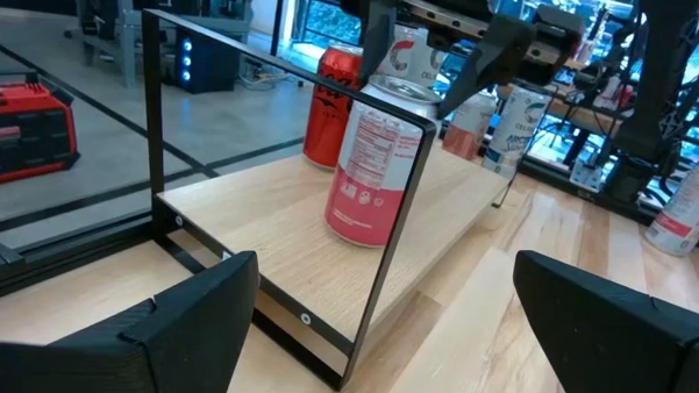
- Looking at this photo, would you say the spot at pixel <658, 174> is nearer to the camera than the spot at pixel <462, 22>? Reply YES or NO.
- NO
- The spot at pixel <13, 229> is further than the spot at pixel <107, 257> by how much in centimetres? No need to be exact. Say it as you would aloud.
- one hundred five centimetres
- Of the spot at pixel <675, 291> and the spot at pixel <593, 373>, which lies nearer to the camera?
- the spot at pixel <593, 373>
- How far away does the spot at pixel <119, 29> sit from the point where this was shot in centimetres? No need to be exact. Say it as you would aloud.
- two hundred forty-nine centimetres
